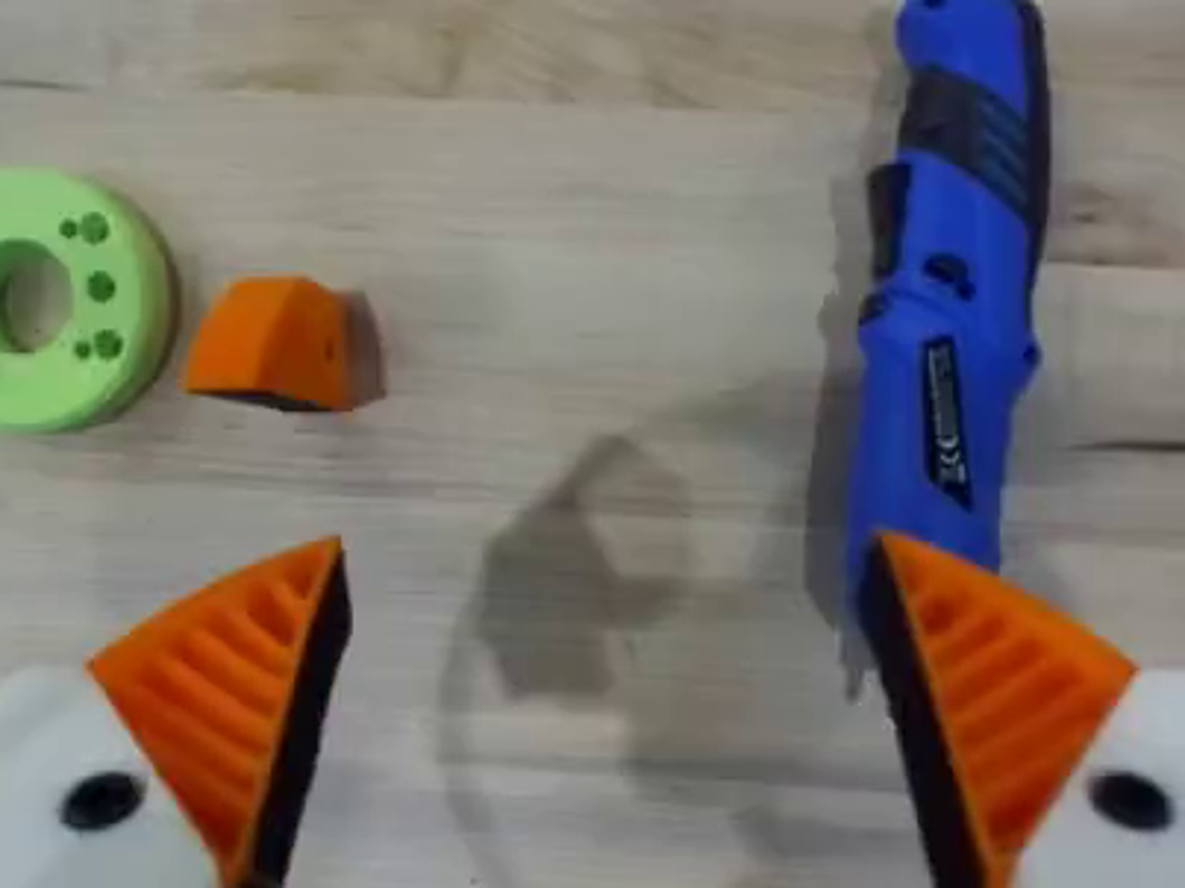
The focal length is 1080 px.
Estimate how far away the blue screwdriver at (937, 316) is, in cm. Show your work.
True span ~ 5.1 cm
Edge pixels: (861, 311), (1034, 324)
Span in pixels = sqrt((1034 - 861)**2 + (324 - 311)**2) = 173 px
Distance = focal length * true span / span in pixels = 1080 * 5.1 / 173 = 31.8 cm
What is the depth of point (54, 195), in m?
0.36
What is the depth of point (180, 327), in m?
0.38
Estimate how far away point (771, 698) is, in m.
0.37
